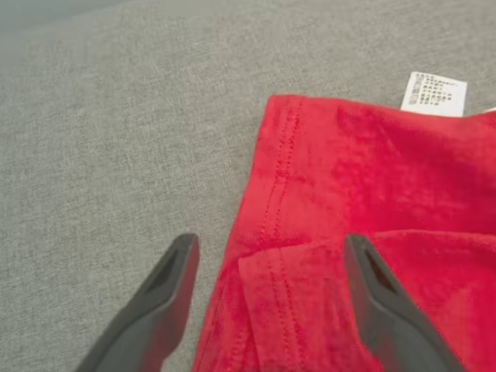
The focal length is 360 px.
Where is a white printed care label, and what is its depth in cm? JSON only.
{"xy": [436, 92], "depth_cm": 16.6}
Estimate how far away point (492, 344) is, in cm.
13.2
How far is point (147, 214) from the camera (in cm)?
17.4
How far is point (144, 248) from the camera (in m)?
0.167
